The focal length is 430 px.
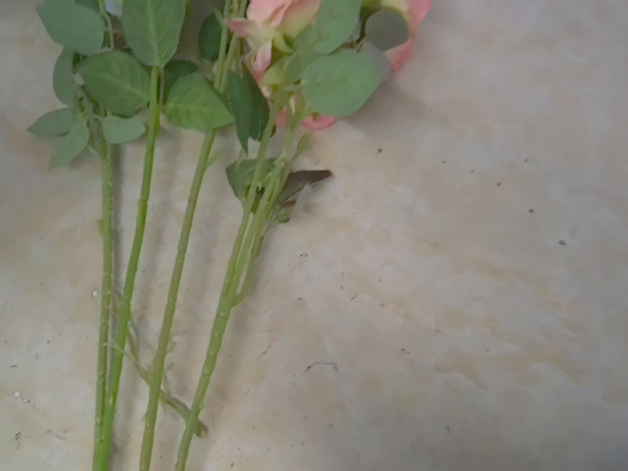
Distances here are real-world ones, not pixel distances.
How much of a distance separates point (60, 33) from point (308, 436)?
254 mm

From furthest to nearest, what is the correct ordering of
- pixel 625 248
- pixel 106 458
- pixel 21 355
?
pixel 625 248 → pixel 21 355 → pixel 106 458

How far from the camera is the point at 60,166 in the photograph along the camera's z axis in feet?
0.853

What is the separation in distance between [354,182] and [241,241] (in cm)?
7.9

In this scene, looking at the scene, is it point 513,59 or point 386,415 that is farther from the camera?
point 513,59

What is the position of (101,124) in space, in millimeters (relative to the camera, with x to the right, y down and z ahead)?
(-133, -63, 262)

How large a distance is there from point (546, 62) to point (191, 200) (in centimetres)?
24.3

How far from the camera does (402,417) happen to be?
20.7 cm

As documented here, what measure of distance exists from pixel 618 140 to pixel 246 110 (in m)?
0.222

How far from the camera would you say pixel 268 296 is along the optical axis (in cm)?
23.1

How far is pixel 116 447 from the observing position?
0.194 metres

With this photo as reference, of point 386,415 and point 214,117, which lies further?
point 214,117

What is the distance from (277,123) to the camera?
264 millimetres

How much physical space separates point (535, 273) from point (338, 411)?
128 millimetres

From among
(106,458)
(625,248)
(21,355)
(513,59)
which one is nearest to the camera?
(106,458)

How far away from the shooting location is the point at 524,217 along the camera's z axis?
257mm

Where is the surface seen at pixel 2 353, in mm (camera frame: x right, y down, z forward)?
(-171, 60, 210)

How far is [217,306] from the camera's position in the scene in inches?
8.94

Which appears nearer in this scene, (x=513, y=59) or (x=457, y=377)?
(x=457, y=377)

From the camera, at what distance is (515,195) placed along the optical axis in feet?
0.862

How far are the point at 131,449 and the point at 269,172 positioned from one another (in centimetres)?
15.6

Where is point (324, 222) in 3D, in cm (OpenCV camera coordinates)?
(0.5, -0.6, 25.1)

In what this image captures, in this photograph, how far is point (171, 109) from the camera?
0.842ft
